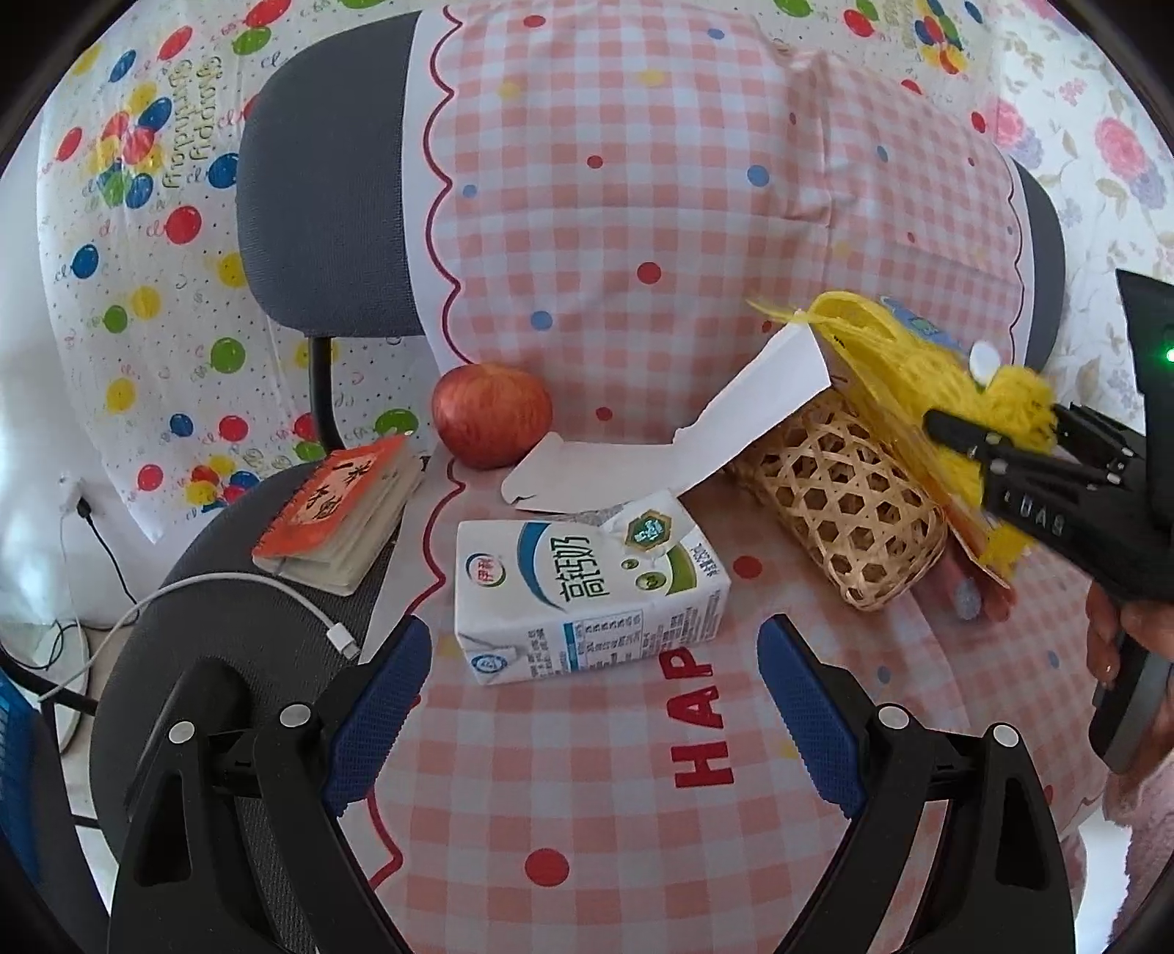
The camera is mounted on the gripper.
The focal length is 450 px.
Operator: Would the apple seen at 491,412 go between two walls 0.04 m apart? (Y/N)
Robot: N
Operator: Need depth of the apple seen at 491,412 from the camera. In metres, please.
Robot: 0.271 m
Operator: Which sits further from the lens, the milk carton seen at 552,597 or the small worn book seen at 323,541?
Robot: the small worn book
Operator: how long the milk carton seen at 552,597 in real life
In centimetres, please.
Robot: 10.5 cm
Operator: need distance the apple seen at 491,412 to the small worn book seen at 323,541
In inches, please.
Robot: 5.0 in
